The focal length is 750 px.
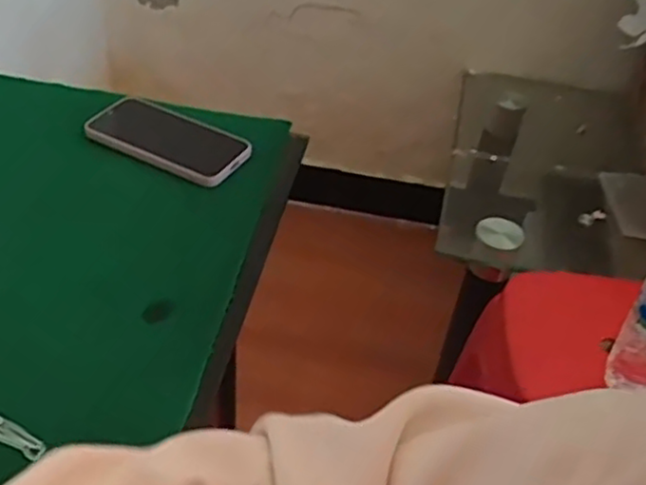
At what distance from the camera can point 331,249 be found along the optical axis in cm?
162.0

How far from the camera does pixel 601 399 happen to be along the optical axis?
11.89 inches

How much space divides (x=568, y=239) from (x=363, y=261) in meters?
0.516

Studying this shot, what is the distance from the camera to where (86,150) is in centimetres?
72.3

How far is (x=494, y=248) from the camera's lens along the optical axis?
1.175m

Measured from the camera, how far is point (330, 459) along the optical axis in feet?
1.148

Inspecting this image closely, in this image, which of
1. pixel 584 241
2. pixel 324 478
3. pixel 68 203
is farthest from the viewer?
pixel 584 241

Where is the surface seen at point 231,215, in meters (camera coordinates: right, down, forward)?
(-0.084, -0.025, 0.684)

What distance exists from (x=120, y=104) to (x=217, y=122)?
0.343 ft

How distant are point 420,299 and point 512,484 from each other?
129.3cm

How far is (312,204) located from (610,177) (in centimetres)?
71.5

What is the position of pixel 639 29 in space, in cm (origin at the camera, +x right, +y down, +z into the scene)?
(56.4, -37.8, 133.9)

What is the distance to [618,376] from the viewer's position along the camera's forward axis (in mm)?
939

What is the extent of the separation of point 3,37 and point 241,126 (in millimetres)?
823

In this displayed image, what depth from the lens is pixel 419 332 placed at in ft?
5.085

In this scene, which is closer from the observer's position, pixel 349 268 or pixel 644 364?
pixel 644 364

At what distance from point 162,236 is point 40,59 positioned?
95.2 centimetres

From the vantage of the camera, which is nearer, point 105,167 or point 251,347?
point 105,167

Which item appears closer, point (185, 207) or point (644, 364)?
point (185, 207)

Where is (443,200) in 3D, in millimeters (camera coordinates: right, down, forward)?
(272, -96, 1695)

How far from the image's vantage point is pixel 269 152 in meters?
0.736

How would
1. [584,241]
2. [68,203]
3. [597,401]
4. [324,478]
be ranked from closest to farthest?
[597,401] → [324,478] → [68,203] → [584,241]

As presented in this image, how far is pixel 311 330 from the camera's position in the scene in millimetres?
1525
